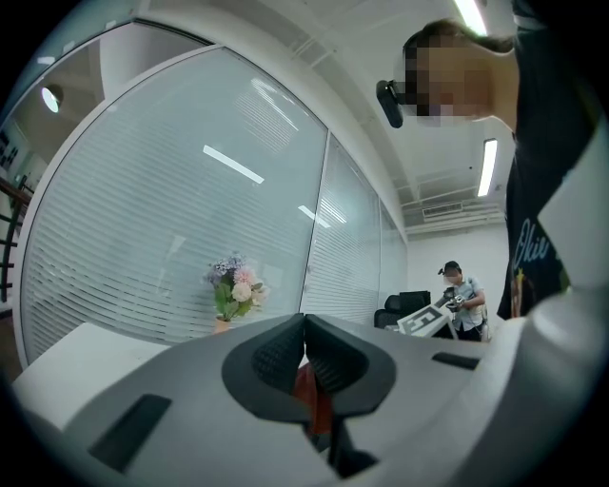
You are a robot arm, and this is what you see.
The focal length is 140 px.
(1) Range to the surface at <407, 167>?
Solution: Roughly 222.5 centimeters
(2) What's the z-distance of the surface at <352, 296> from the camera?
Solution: Roughly 99.1 centimeters
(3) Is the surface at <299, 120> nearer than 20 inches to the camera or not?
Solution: No
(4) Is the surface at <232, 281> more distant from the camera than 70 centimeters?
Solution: No
